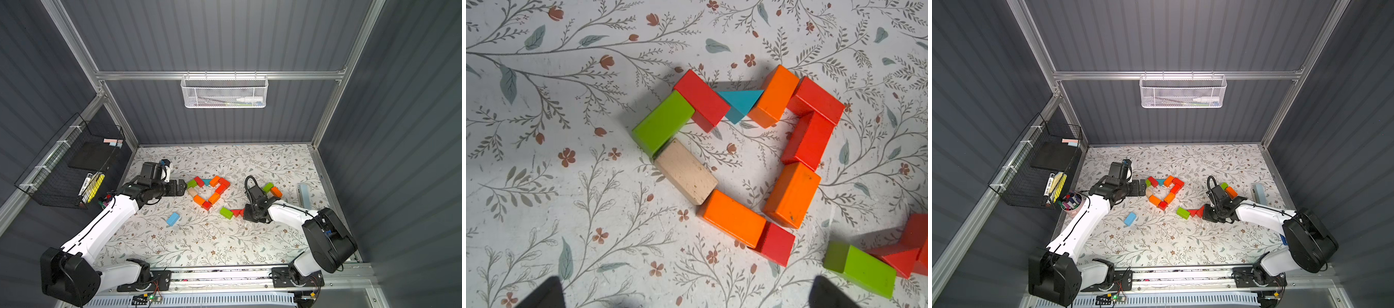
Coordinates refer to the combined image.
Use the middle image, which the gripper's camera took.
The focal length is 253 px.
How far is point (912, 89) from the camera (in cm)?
36.3
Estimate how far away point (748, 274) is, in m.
0.26
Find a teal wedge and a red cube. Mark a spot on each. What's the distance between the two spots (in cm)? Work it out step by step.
Teal wedge: at (739, 104), depth ≈ 27.1 cm
Red cube: at (777, 244), depth ≈ 24.5 cm
Offset in the image plane ≈ 13.5 cm
Depth offset = 27.1 - 24.5 = 2.6 cm
Straight-line distance = sqrt(offset in the image plane^2 + depth offset^2) = sqrt(13.5^2 + 2.6^2) = 13.7 cm
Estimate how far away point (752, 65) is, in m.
0.31
